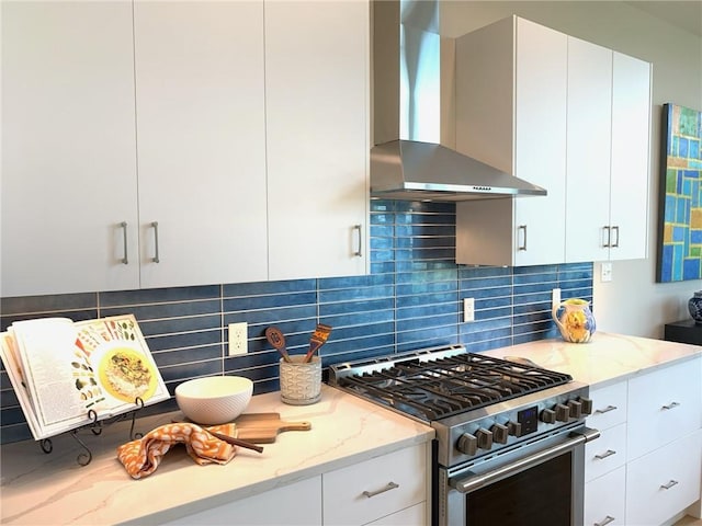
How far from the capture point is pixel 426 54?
2242mm

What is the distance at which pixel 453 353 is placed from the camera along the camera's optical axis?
8.34 ft

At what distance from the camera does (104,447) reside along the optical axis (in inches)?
61.2

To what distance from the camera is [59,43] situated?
52.1 inches

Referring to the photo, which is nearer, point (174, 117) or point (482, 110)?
point (174, 117)

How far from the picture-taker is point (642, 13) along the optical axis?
3.49 metres

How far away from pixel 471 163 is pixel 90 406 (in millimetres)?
1581

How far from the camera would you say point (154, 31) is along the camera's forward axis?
57.6 inches

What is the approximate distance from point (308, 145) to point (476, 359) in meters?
1.31

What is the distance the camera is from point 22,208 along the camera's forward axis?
4.24ft

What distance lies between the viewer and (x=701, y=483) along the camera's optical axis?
2.88 m

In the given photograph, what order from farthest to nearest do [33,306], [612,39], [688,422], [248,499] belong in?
[612,39] > [688,422] > [33,306] > [248,499]

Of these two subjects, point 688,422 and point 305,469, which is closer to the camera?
point 305,469

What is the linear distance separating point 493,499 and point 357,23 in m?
1.70

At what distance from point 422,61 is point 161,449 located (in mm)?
1750

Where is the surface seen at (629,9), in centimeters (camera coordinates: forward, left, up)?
(340, -176, 161)

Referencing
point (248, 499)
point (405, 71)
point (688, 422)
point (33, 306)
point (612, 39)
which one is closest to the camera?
point (248, 499)

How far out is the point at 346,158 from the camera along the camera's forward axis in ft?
6.10

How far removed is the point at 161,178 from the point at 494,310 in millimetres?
1891

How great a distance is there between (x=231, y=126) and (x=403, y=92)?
851mm

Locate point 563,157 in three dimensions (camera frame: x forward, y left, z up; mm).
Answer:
(2506, -991, 494)

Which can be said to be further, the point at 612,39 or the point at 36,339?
the point at 612,39

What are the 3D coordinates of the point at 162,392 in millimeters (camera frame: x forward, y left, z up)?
(1593, 559, -386)
